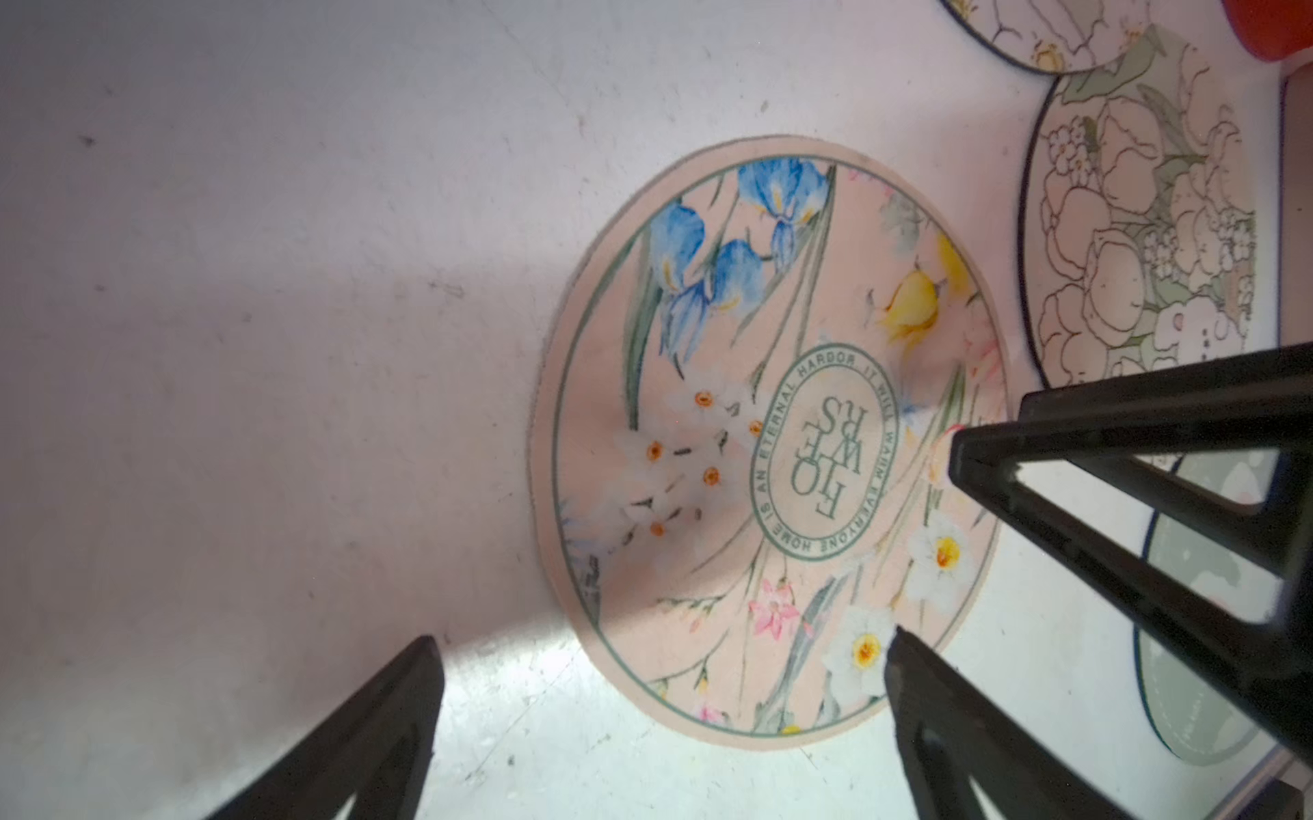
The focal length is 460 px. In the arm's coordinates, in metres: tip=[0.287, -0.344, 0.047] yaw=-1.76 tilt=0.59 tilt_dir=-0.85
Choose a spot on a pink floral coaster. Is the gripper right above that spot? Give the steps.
Pink floral coaster: at (777, 357)
Going straight down, the gripper lands at: (613, 598)
Offset right in the image ≈ 0.051 m
Offset up in the image ≈ 0.063 m
Image right, in the arm's axes = (cos(yaw), sin(yaw)) = (cos(-1.76), sin(-1.76)) = (-0.188, -0.982)
Image up, in the arm's axes = (-sin(yaw), cos(yaw)) = (0.982, -0.188)
Move = offset right · image right + offset up · image up = 0.051 · (-0.188, -0.982) + 0.063 · (0.982, -0.188) = (0.052, -0.062) m
New position = tip + move = (0.287, -0.344) + (0.052, -0.062) = (0.339, -0.406) m
Length of the move = √(0.052² + (-0.062)²) = 0.081 m
Lined up (within 0.02 m)? 0.081 ≥ 0.02, so no
